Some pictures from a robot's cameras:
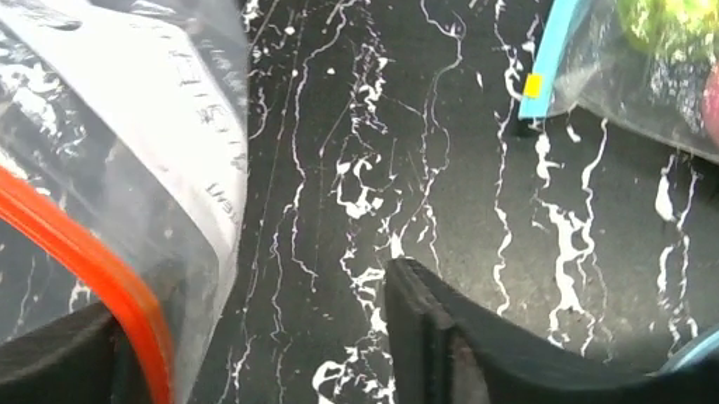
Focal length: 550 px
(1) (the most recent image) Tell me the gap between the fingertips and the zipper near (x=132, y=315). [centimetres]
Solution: 5.4 cm
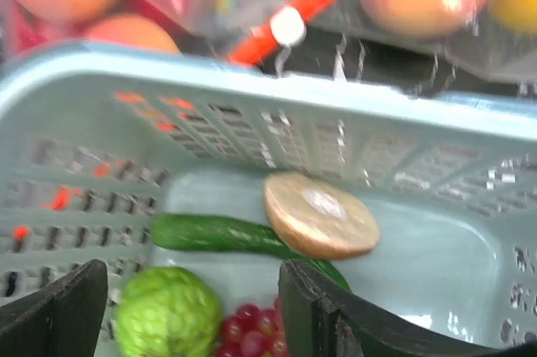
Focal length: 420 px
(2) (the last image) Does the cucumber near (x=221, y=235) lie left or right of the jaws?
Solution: right
